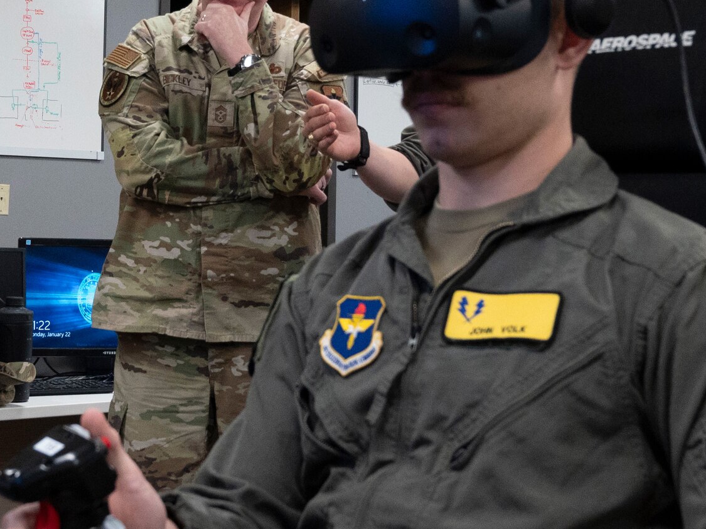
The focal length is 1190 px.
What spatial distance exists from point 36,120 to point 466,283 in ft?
12.7

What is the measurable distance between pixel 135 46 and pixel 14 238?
2574 millimetres

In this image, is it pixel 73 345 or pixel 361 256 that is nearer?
pixel 361 256

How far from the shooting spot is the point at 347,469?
1111 mm

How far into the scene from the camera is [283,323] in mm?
1255

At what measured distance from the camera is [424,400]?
105 centimetres

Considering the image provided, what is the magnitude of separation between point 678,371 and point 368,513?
0.30 metres

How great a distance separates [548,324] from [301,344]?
311mm

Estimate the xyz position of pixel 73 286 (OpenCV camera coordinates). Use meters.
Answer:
(-0.75, 0.06, 3.22)

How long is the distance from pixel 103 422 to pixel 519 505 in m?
0.34

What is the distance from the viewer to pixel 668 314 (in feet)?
3.15

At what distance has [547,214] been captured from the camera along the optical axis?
107 cm

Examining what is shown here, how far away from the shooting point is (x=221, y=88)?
2.24 metres

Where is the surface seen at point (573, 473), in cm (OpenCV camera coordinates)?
(18, 17, 98)

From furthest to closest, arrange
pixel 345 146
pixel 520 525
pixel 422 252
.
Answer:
pixel 345 146 > pixel 422 252 > pixel 520 525

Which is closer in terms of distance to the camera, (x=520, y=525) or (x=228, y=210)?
(x=520, y=525)

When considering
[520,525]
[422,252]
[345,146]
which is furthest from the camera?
[345,146]

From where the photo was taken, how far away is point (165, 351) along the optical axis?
7.44 ft

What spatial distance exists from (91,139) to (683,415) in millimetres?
4144

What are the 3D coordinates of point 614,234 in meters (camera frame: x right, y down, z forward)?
(0.23, -0.03, 1.05)

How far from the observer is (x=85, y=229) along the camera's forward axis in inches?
191

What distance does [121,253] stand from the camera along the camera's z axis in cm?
229

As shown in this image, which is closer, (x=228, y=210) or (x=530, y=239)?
(x=530, y=239)
